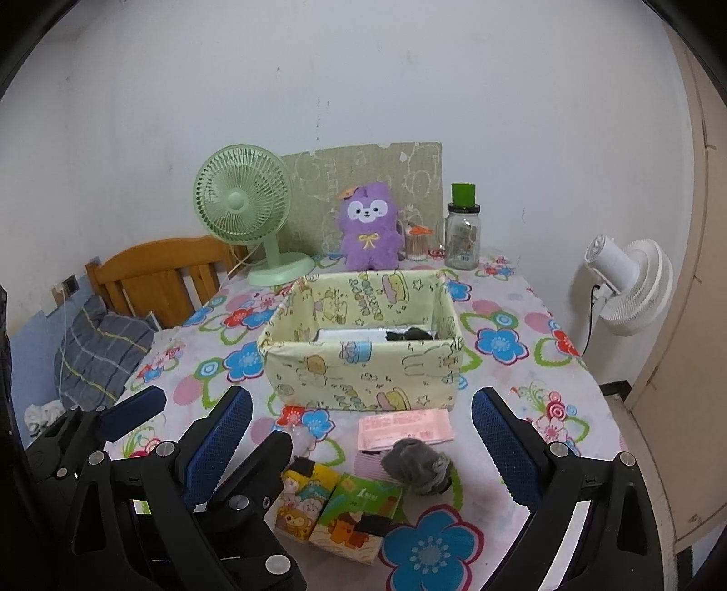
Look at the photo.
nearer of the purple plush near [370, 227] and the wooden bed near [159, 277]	purple plush
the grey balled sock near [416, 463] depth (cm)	18.7
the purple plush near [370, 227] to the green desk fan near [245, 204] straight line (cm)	26.8
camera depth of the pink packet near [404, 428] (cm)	25.4
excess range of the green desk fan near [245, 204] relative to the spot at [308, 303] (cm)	9.6
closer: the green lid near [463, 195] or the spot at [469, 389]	spot at [469, 389]
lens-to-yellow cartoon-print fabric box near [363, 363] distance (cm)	24.9
